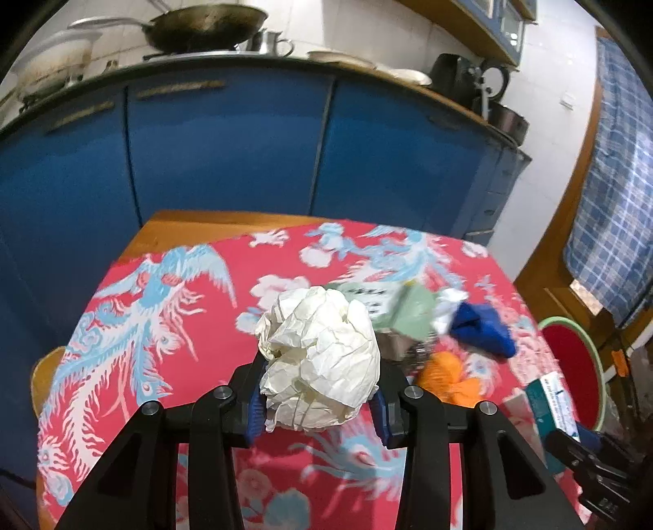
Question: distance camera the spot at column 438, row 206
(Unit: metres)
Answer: 0.810 metres

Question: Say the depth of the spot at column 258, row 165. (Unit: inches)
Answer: 17.5 inches

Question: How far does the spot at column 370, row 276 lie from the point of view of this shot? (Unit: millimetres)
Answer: 281 millimetres

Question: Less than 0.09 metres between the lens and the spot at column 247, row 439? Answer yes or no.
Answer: yes

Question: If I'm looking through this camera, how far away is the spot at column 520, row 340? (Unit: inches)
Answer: 9.4 inches

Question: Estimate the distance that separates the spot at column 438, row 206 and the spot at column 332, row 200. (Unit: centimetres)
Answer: 45.6 centimetres

